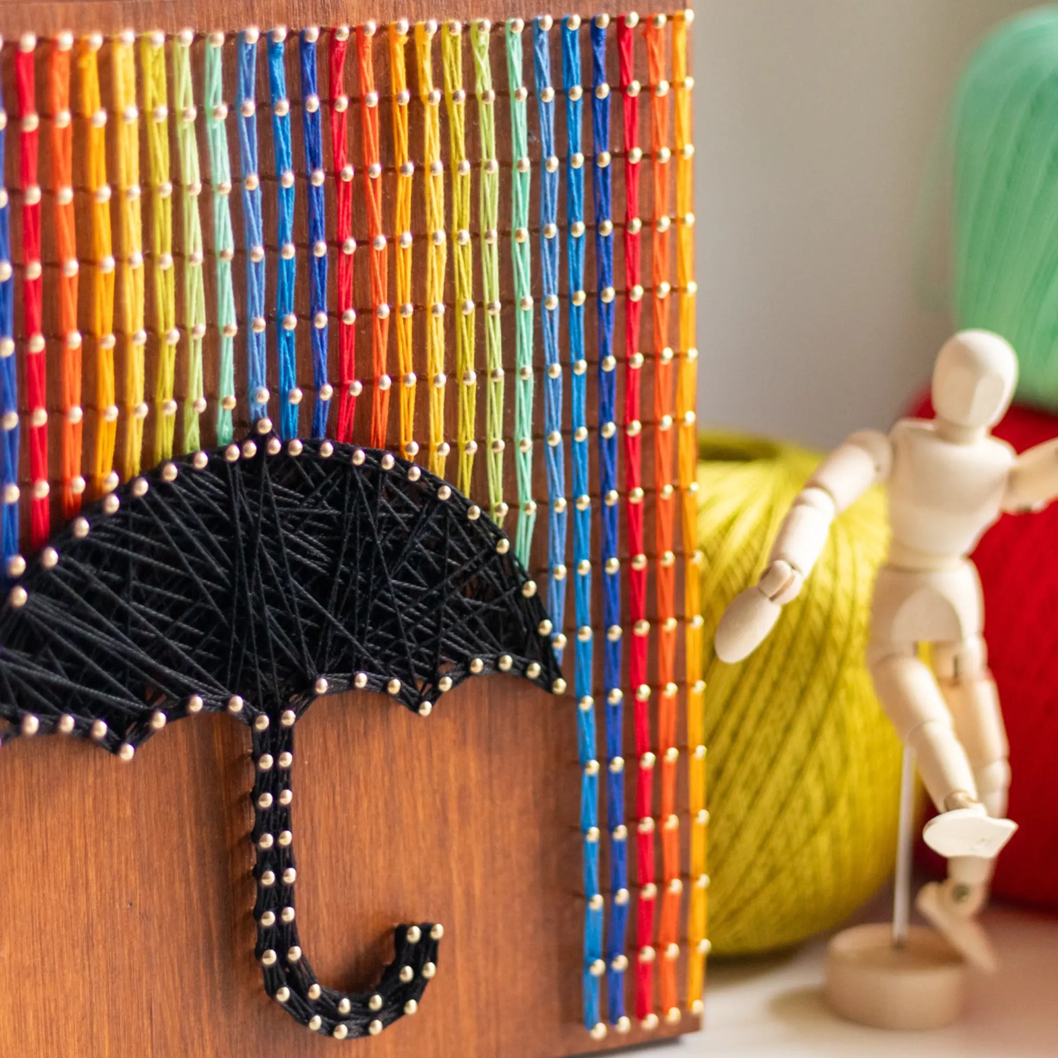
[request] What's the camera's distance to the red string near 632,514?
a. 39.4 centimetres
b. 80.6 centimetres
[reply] a.
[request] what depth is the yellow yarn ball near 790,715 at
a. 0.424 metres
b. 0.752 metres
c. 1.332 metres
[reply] a.
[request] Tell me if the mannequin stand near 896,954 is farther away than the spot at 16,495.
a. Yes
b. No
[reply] a.
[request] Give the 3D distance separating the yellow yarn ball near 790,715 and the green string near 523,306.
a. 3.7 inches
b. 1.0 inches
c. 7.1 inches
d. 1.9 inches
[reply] a.
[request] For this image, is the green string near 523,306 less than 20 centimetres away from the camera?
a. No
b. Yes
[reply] a.
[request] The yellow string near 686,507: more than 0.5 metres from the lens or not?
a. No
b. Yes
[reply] a.
